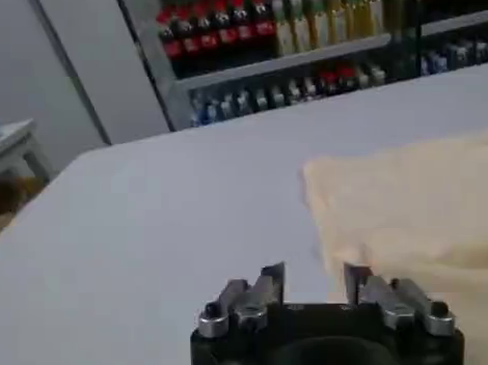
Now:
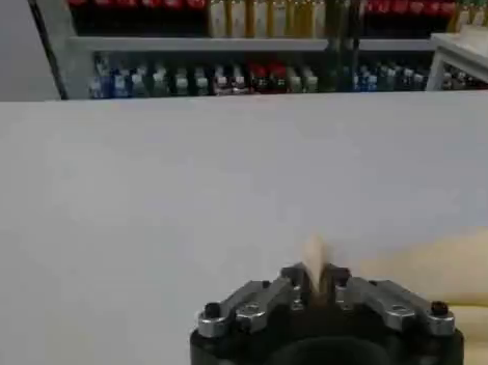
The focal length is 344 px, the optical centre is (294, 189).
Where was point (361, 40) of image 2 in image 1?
[423, 26]
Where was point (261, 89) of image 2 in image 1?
[332, 93]
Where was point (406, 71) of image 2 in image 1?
[479, 45]
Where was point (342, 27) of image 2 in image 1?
[401, 18]
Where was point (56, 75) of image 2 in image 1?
[166, 114]
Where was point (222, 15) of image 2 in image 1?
[288, 34]
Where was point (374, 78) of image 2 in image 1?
[444, 60]
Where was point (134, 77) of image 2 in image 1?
[223, 104]
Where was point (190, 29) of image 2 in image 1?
[265, 53]
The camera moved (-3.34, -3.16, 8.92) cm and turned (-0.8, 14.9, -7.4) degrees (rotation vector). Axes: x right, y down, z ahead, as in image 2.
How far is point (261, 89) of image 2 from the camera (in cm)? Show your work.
Same point in image 1: (332, 93)
Lens distortion: small
Corrected for the turn = (332, 93) rotated by (0.8, -14.9, 7.4) degrees = (255, 88)
Parallax in x = 255 - 261 = -6 px, too small to triangulate
Depth ≈ 133.3 cm
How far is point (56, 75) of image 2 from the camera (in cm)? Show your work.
Same point in image 1: (166, 114)
Lens distortion: small
Corrected for the turn = (166, 114) rotated by (0.8, -14.9, 7.4) degrees = (63, 73)
Parallax in x = 63 - 56 = 7 px, too small to triangulate
Depth ≈ 106.3 cm
